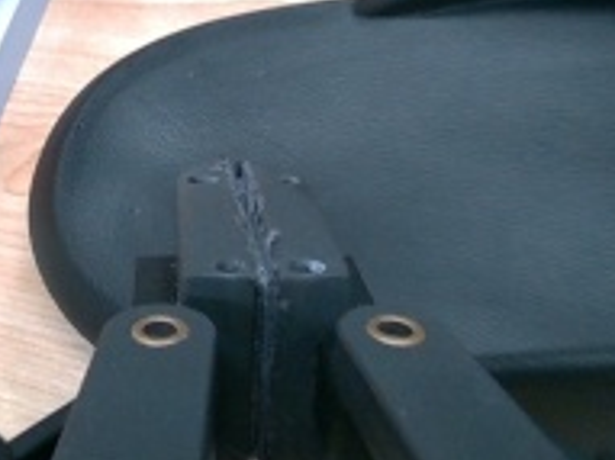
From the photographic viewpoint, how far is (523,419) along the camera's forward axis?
64 mm

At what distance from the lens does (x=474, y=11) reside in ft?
0.535

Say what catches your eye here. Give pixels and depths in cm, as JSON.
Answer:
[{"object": "black footbed", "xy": [542, 156], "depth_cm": 13.9}]

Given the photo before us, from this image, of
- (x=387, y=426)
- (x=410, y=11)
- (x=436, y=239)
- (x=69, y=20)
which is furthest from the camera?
(x=69, y=20)

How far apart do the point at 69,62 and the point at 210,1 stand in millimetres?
43

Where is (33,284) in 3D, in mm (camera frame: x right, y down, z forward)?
(-64, 13, 158)

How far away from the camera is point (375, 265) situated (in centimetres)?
12.7

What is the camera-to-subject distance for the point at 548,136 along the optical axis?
0.142m

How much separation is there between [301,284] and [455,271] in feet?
0.172

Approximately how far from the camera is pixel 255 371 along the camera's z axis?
3.17 inches

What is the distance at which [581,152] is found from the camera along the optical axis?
139 millimetres

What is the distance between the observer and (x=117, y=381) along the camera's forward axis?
0.206 ft

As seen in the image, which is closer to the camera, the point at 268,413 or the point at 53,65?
the point at 268,413

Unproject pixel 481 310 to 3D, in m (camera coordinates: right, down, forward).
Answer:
(0.027, 0.012, 0.118)

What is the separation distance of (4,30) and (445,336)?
0.494 feet

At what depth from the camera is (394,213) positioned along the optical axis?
13.5cm

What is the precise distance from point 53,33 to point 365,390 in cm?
15.9

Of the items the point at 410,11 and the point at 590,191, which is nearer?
the point at 590,191
